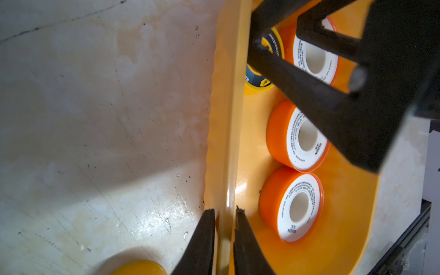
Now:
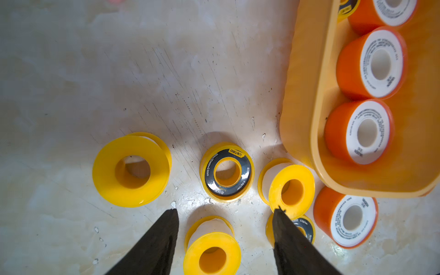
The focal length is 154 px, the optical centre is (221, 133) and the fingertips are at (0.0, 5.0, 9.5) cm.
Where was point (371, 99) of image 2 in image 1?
[302, 173]
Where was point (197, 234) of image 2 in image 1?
out of view
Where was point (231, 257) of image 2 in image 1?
out of view
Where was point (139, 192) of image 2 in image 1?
out of view
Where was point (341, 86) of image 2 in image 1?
[272, 155]
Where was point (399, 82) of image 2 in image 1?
[325, 148]
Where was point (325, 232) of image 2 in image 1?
out of view
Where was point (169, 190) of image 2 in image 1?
out of view
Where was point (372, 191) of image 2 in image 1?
out of view
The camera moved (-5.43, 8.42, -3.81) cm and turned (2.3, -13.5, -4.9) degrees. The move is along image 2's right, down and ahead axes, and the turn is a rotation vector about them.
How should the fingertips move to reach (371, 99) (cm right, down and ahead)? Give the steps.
Match in image 1: (302, 173)
Lens distortion: small
With the camera's turn undone = (302, 173) rotated by (-2.3, 13.5, 4.9) degrees = (353, 197)
Disparity in y = 197 - 99 = 98 px
Pixels from centre = 197 - 133 = 64 px
Depth = (focal length * move down - pixels from centre * move ahead) / disparity = (154 * 8.42 - 64 * (-3.81)) / 98 = (1296.68 - (-243.84)) / 98 = 1540.52 / 98 = 15.7 cm
Right of the camera ~ 15.4 cm
Down from the camera ~ -3.2 cm
From the fingertips = (right, down, depth) - fingertips = (15.4, -3.2, 15.7) - (0.0, 5.0, 9.5) = (15.4, -8.2, 6.2) cm
If I closed now, would that point be between the fingertips? no
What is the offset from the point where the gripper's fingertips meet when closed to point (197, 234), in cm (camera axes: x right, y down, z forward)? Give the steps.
Match in image 1: out of view, so can't triangulate
Estimated depth ~ 15.3 cm
Right of the camera ~ -2.4 cm
Down from the camera ~ 9.4 cm
From the fingertips = (right, down, depth) - fingertips = (-2.4, 9.4, 15.3) - (0.0, 5.0, 9.5) = (-2.4, 4.4, 5.8) cm
If I closed now, would that point be between the fingertips? no
